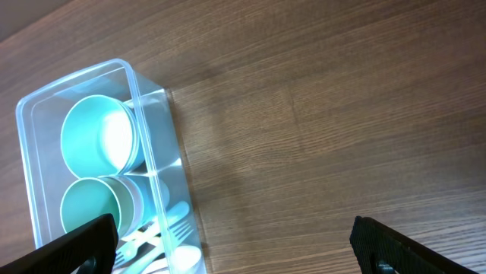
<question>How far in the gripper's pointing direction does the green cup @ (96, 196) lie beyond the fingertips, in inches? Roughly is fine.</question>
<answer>6 inches</answer>
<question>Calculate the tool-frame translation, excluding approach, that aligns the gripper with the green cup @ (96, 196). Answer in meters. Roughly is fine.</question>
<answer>left by 0.17 meters, down by 0.11 meters</answer>
